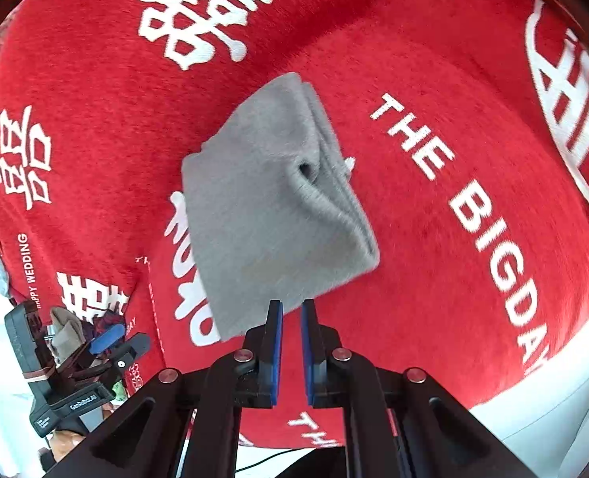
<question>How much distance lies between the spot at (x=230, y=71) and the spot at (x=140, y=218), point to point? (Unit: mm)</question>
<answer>roughly 324 mm</answer>
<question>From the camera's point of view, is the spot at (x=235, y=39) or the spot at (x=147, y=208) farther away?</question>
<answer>the spot at (x=147, y=208)</answer>
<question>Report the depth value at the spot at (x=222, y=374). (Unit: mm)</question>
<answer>roughly 65 mm</answer>
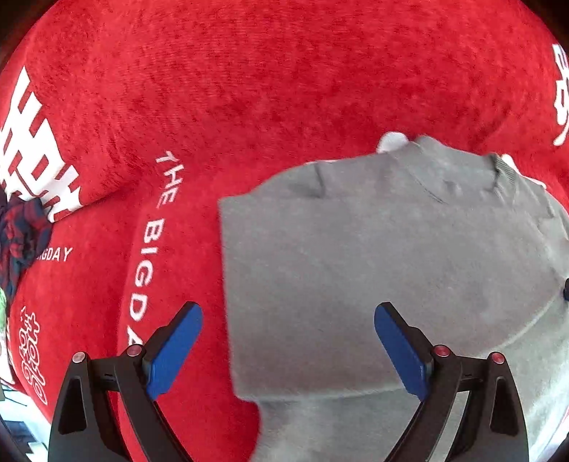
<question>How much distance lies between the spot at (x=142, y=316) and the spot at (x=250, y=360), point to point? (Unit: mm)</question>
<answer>roughly 124 mm</answer>
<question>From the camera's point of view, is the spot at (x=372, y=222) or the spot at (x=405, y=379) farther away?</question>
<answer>the spot at (x=372, y=222)</answer>
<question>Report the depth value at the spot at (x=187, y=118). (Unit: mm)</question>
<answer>roughly 171 mm</answer>
